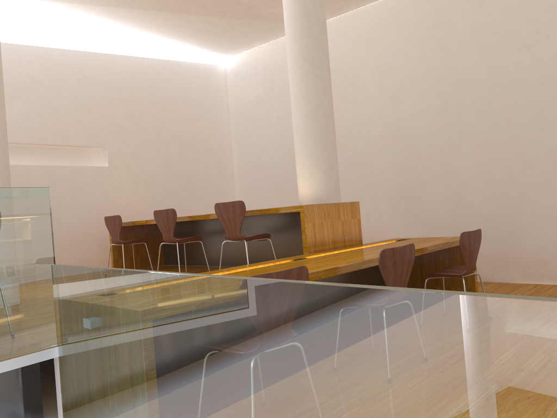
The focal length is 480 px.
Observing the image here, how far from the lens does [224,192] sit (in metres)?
7.93

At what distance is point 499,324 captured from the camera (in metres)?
0.74

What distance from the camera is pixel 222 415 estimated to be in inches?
51.4

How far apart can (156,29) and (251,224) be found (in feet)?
10.7

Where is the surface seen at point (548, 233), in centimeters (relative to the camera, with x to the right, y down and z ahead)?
(273, 24, 487)

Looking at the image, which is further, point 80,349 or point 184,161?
point 184,161

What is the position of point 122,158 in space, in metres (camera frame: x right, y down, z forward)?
(-2.16, -0.70, 6.65)

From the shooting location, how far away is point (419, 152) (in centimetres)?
580

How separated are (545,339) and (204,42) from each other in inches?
285

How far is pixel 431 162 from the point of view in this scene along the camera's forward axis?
5.70 metres

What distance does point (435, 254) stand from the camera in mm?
4338

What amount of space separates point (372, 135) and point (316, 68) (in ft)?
5.81

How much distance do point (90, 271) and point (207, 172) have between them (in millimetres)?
5821

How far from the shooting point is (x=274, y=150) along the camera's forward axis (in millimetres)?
7433

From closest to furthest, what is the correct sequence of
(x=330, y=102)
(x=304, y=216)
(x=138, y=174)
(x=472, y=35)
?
(x=304, y=216), (x=330, y=102), (x=472, y=35), (x=138, y=174)

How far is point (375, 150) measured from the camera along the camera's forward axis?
6.21 metres

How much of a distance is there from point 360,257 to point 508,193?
281 cm

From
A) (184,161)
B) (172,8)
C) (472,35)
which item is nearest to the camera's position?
(472,35)

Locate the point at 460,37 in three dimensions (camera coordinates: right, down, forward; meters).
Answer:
(2.04, -1.92, 5.38)

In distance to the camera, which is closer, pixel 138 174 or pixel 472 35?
pixel 472 35

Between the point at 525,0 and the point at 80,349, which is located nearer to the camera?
the point at 80,349

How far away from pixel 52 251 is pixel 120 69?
500 cm

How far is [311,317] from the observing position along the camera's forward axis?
103 cm
